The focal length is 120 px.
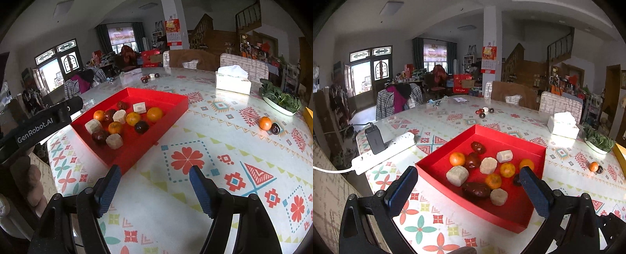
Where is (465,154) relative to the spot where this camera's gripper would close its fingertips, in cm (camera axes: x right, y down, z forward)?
(-0.9, 2.4, 17.9)

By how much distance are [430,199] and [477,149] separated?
0.167 metres

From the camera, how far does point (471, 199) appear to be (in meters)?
0.195

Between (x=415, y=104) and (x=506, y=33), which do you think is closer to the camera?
(x=415, y=104)

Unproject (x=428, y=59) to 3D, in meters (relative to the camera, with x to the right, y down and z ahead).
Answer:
(-2.043, -3.647, 5.026)

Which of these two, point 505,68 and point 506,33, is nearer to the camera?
point 505,68

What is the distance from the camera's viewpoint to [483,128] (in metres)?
0.380

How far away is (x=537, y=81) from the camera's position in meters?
2.937

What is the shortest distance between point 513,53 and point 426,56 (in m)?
4.105

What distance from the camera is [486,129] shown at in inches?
14.71

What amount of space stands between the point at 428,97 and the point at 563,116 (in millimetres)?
3444

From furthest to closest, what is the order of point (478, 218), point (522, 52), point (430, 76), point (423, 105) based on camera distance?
1. point (522, 52)
2. point (430, 76)
3. point (423, 105)
4. point (478, 218)

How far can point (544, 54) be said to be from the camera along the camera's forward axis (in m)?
3.151

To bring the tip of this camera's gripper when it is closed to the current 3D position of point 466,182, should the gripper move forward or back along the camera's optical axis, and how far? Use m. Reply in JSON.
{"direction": "forward", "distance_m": 0.073}

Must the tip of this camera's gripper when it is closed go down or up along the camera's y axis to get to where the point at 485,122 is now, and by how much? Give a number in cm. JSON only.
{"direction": "up", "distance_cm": 7.2}

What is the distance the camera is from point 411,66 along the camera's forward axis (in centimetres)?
349.1

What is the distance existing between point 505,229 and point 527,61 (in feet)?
15.401

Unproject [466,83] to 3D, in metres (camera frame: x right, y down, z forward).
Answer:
(-0.053, -1.173, 2.736)

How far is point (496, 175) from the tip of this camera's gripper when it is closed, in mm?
109

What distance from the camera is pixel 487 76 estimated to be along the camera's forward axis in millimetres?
2559

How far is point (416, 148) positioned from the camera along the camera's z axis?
1.082ft

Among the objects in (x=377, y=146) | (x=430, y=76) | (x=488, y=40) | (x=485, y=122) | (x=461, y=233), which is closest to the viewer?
(x=461, y=233)

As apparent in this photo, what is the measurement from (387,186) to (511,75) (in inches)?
167.00

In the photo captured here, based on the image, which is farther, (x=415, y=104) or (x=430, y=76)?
(x=430, y=76)

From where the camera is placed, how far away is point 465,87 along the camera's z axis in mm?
2770

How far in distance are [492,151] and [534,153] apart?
4.96 inches

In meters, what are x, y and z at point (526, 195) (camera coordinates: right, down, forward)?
(0.113, 0.126, 0.194)
